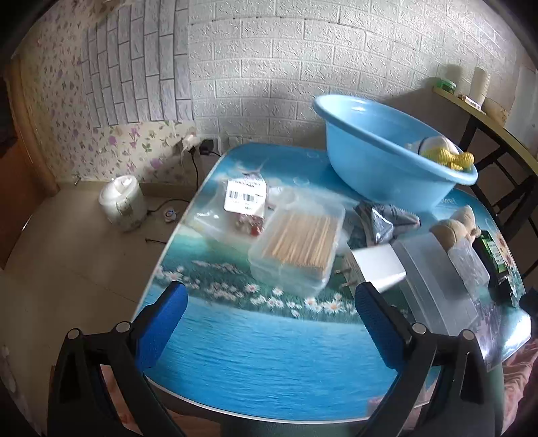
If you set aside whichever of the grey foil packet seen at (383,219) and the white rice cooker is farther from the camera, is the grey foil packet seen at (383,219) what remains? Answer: yes
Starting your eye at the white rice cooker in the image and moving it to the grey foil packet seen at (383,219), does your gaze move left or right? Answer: right
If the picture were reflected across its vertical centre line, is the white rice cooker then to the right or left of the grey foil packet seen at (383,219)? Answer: right
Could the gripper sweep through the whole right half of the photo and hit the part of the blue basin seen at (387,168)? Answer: yes
